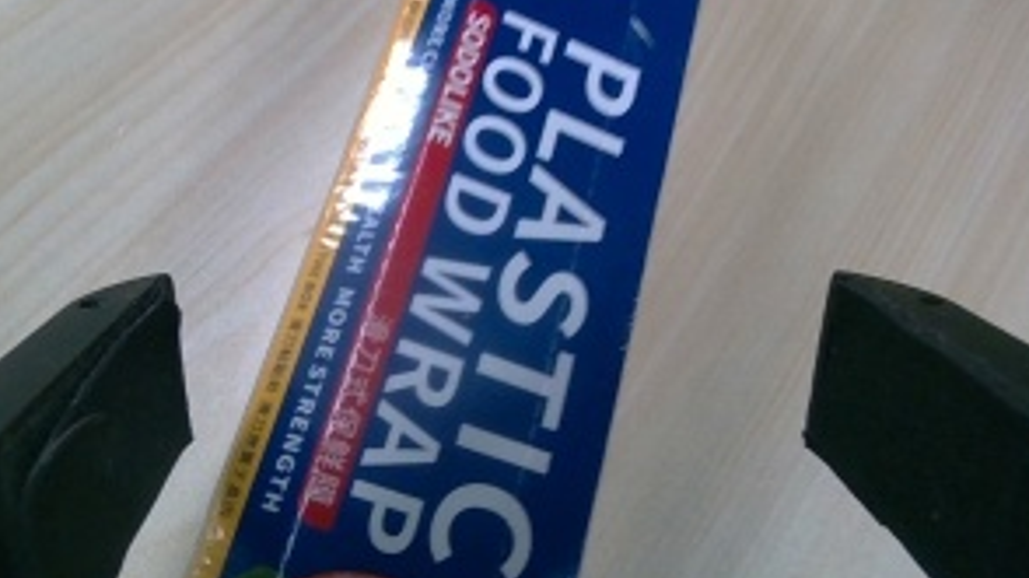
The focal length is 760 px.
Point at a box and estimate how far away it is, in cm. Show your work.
Location: (523, 246)
Edge pixels: (316, 234), (634, 303)
Apparent size = sqrt((634 - 316)^2 + (303 - 234)^2) = 325 px
Actual size: about 4.9 cm
Depth = focal length * actual size / apparent size = 760 * 4.9 / 325 = 11.5 cm
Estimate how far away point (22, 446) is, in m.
0.063
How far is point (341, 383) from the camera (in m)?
0.102
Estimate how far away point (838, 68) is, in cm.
20.2
